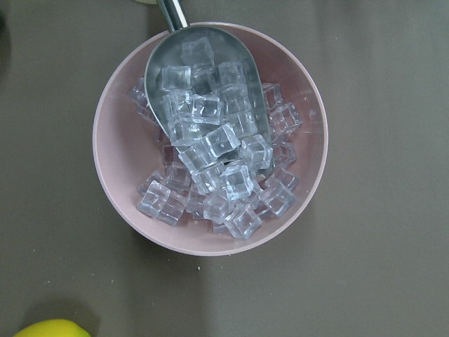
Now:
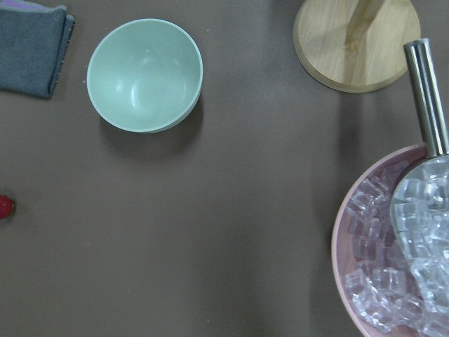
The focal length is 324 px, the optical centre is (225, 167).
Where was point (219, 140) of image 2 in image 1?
[29, 69]
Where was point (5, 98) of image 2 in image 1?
out of view
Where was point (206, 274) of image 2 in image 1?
[29, 205]
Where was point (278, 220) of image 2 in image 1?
hidden
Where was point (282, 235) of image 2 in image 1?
hidden
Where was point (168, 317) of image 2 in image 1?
out of view
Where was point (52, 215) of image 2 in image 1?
out of view
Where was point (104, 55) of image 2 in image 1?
out of view
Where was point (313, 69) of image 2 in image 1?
out of view
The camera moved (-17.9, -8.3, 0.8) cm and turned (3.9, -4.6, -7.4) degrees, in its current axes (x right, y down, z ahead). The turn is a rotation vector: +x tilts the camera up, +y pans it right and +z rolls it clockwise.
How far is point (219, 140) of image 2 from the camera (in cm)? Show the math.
Same point in image 1: (29, 69)
Lens distortion: small
With the camera's turn undone = (29, 69) rotated by (-3.9, 4.6, 7.4) degrees = (78, 75)
Disparity in x = 78 - 219 = -141 px
Pixels from centre = 78 - 225 = -147 px
Depth = (focal length × move right - pixels from centre × move ahead) / disparity = (324 × (-17.9) - (-147) × 0.8) / (-141) = (-5799.6 - (-117.6)) / (-141) = -5682 / (-141) = 40.3 cm
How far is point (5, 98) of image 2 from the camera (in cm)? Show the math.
Same point in image 1: out of view, so can't triangulate
Depth by eye ≈ 44.1 cm
